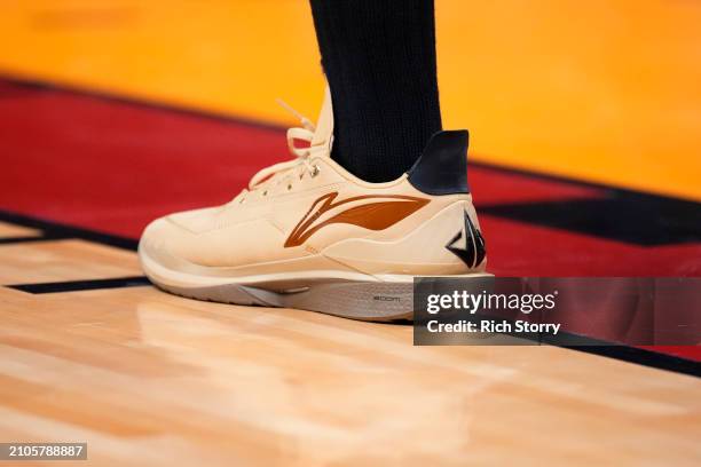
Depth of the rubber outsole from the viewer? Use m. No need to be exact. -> 2.0 m
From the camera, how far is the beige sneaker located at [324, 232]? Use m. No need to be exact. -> 2.0 m
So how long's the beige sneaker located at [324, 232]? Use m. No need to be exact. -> 0.3 m
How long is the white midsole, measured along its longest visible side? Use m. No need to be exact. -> 0.3 m
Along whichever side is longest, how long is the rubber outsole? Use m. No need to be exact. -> 0.3 m
